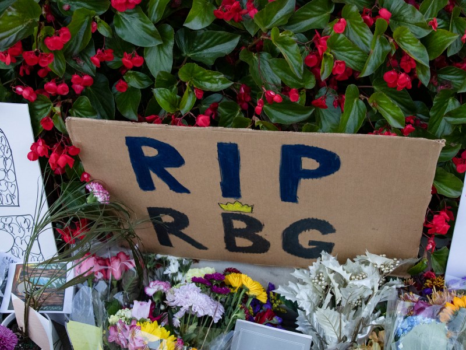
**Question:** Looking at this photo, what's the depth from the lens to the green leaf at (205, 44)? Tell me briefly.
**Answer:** Looks like 104.3 centimeters.

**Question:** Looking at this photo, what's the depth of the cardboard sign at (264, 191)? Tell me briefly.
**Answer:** Looks like 109.5 centimeters.

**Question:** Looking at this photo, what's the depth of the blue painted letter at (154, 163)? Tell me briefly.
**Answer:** Looks like 108.5 centimeters.

